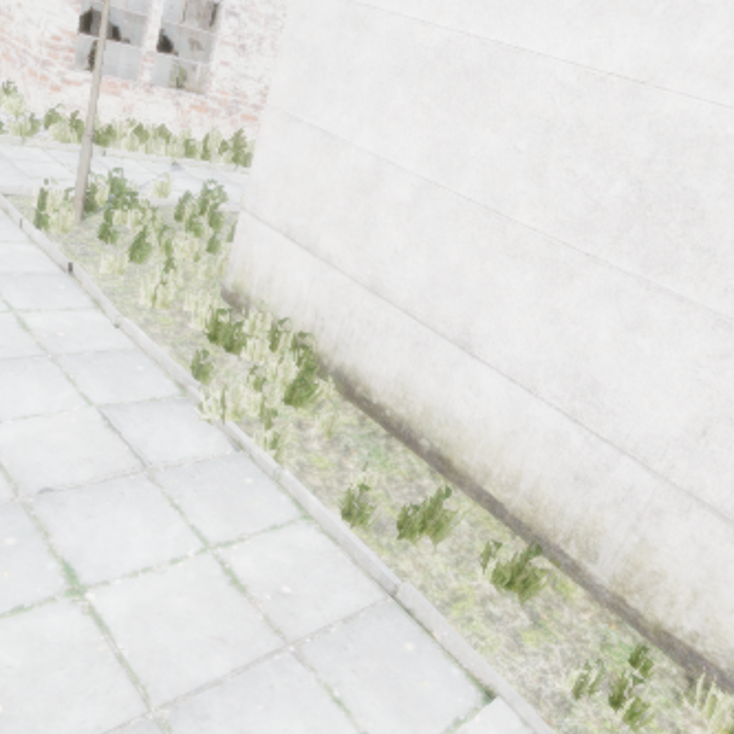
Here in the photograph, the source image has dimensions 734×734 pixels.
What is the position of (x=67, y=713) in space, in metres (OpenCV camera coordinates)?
(-1.62, 1.86, 3.75)

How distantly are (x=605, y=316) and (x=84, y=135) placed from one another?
7.88 meters

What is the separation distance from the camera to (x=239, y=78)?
62.6 ft

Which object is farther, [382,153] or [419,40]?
[382,153]

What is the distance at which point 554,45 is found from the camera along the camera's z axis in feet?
19.6

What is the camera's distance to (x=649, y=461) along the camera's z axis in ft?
18.9

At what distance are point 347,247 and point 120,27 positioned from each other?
24.1 metres

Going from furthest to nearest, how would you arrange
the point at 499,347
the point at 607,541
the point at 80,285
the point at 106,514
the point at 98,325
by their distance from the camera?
the point at 80,285, the point at 98,325, the point at 499,347, the point at 607,541, the point at 106,514

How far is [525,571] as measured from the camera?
578 centimetres

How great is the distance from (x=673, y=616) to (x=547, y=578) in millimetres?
1008

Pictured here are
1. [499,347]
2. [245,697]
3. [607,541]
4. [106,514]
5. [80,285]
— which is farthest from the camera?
[80,285]

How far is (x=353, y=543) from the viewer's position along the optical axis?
5.59 metres

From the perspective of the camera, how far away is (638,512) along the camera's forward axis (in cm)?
587

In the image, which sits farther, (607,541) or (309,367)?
(309,367)

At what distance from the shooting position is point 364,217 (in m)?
7.63

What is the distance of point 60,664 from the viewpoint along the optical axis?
399cm

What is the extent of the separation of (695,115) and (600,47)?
995 millimetres

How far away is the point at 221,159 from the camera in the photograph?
687 inches

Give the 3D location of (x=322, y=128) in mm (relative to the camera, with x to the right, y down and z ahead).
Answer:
(-512, -2693, 7945)

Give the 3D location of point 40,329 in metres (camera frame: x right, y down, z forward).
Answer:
(-3.45, -0.40, 7.31)

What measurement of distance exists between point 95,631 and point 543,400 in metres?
4.08

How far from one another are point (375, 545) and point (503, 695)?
1582mm

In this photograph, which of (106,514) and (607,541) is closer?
(106,514)
